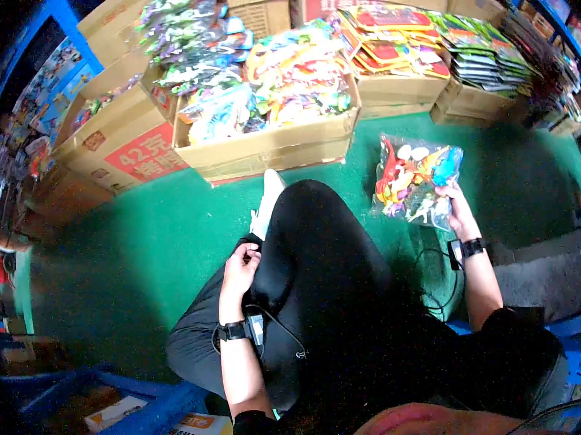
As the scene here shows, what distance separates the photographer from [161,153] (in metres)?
0.652

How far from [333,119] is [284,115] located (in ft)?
0.613

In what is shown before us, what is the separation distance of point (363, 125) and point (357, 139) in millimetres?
76

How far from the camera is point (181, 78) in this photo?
46.4cm

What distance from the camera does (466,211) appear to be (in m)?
0.384

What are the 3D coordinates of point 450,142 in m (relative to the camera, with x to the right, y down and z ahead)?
(0.676, -0.331, 0.732)

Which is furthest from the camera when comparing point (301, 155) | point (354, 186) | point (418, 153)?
point (354, 186)

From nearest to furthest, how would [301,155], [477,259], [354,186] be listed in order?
1. [477,259]
2. [301,155]
3. [354,186]

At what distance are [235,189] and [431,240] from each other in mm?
684

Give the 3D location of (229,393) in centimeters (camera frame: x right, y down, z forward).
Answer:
(-12.9, 35.1, 33.1)

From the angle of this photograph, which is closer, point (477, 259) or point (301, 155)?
point (477, 259)

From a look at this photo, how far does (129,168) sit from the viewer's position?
65.6 cm

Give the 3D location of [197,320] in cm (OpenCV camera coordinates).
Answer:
(-21.7, 23.3, 44.0)

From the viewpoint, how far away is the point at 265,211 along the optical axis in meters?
0.637

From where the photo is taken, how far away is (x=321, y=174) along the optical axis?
2.386 ft

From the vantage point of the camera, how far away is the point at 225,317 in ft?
1.346

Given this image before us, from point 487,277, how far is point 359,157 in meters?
0.560

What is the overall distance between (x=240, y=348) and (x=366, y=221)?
1.699ft

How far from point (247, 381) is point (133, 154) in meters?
0.736

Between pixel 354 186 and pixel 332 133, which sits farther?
pixel 354 186

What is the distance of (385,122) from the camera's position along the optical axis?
75.6cm

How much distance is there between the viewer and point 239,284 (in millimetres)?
438
